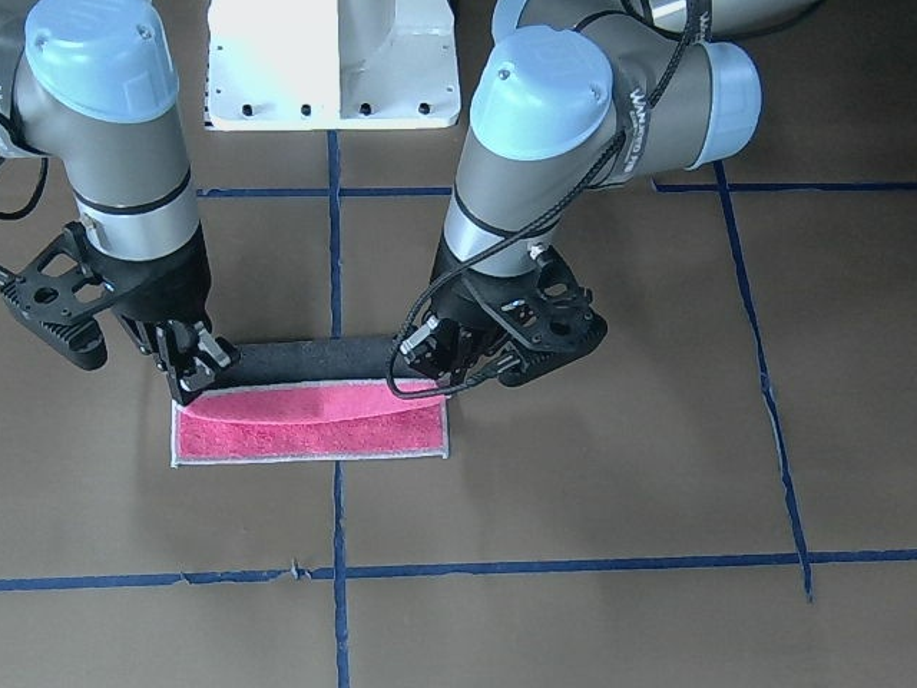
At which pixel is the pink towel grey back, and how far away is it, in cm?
(282, 402), 87.1 cm
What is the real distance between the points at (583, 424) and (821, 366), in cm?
24.0
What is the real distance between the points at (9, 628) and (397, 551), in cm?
32.3
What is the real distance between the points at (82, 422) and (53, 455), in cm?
3.9
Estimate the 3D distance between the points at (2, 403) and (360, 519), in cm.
33.8
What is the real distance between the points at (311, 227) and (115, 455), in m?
0.296
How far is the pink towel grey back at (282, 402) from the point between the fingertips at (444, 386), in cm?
14.3
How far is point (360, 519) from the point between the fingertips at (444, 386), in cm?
13.7
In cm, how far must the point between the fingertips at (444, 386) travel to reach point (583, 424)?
13.9
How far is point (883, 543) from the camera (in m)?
0.867
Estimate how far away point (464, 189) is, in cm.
63.9
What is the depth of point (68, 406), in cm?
88.6
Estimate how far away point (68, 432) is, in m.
0.878
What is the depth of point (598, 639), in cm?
81.7
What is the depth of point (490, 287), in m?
0.679
